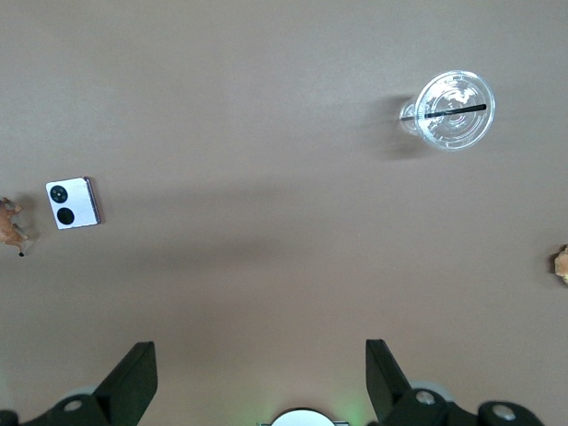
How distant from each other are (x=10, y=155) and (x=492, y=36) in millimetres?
826

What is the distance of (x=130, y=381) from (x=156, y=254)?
561mm

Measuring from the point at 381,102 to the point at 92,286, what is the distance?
0.621 meters

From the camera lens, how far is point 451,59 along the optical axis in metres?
0.557

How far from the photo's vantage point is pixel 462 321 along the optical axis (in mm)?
654

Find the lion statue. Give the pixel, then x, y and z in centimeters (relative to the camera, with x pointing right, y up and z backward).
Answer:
(5, 223), at (-48.3, -1.8, -61.2)

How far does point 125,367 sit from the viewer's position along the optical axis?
0.409ft

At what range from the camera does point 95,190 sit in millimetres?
631

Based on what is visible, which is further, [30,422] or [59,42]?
[59,42]

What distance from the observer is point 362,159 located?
59.8 centimetres

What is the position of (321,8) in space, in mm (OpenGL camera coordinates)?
(58, 316, -550)

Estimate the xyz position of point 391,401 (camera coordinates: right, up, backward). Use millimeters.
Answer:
(35, -61, -114)

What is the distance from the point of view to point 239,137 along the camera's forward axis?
1.968ft

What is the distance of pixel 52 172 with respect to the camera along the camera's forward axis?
24.72 inches

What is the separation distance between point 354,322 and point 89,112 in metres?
0.599

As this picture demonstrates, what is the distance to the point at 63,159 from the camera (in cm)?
62.2

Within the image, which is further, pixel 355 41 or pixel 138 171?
pixel 138 171

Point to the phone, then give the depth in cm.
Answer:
(73, 204), 62.3 cm

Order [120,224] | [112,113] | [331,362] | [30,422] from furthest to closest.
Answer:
[331,362] > [120,224] > [112,113] > [30,422]
